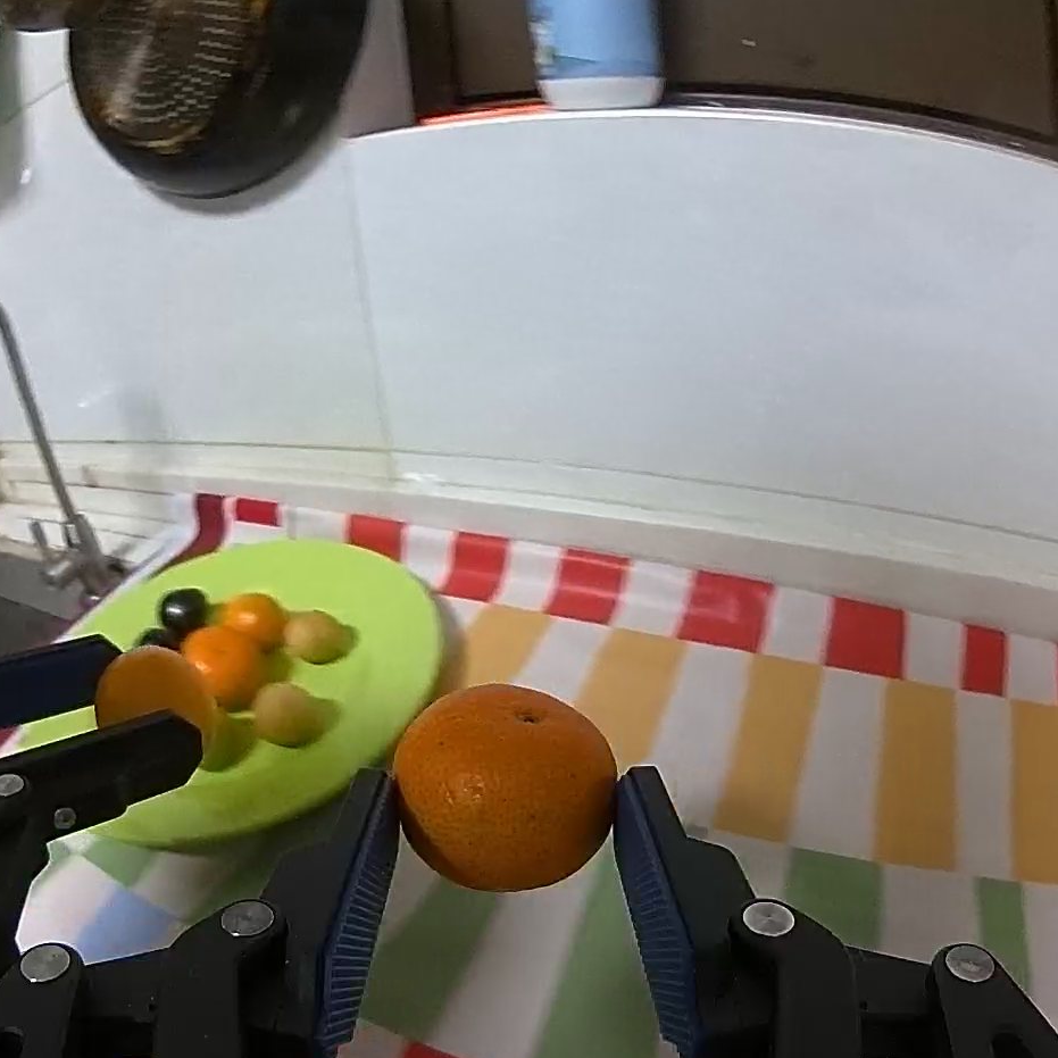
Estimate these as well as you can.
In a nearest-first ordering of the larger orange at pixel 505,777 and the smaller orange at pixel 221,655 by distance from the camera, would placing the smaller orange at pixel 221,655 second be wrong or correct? correct
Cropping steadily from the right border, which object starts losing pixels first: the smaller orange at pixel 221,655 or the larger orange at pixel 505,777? the larger orange
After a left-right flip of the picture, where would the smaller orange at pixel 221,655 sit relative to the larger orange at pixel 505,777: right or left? right
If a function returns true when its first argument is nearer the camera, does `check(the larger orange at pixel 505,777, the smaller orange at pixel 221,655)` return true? yes
